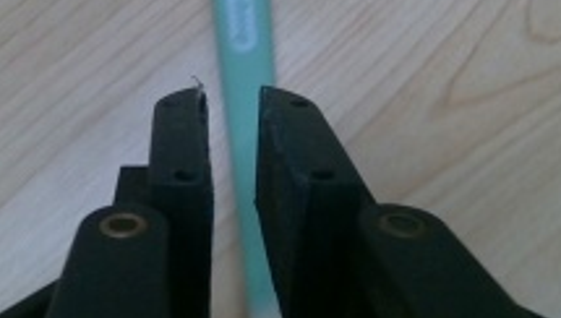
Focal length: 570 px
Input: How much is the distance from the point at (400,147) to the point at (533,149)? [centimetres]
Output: Roughly 3.1 cm.
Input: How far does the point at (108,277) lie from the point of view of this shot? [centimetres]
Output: 6.2 cm from the camera.
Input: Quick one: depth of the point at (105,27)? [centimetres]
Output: Around 15.4 cm.
